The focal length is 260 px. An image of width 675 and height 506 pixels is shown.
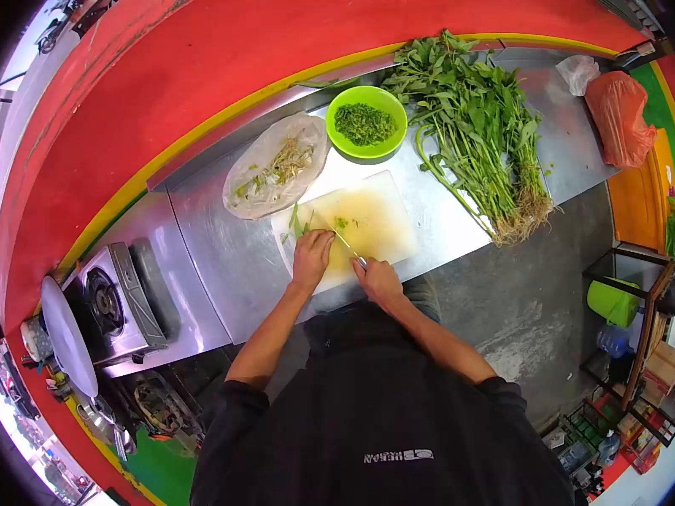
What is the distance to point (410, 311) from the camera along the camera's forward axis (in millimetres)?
458

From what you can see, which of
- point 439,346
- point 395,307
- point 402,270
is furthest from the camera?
point 402,270

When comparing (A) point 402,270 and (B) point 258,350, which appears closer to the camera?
(B) point 258,350

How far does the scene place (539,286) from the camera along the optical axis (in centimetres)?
138.9

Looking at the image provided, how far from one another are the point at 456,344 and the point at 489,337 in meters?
1.40

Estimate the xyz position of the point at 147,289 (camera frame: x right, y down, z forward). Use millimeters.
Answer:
(-588, 109, 632)

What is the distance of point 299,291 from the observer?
19.77 inches

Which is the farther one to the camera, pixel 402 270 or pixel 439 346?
pixel 402 270

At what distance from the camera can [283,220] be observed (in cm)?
59.2

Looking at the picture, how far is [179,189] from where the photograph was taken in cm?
59.6

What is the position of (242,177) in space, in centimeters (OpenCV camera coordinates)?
(-21.7, -17.1, 54.4)

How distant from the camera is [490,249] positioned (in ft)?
4.49

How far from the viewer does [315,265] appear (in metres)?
0.52

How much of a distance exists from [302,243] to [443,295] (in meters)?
1.14

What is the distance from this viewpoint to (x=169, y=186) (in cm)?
59.5

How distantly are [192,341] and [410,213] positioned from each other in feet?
2.27

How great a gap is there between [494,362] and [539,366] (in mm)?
544

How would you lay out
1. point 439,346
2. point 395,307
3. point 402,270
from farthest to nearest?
point 402,270 → point 395,307 → point 439,346

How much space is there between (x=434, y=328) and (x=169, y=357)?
0.77 metres

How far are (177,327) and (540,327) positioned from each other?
2.18 metres

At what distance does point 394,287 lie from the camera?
19.49 inches

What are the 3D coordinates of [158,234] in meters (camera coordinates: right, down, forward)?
(-0.526, -0.055, 0.625)
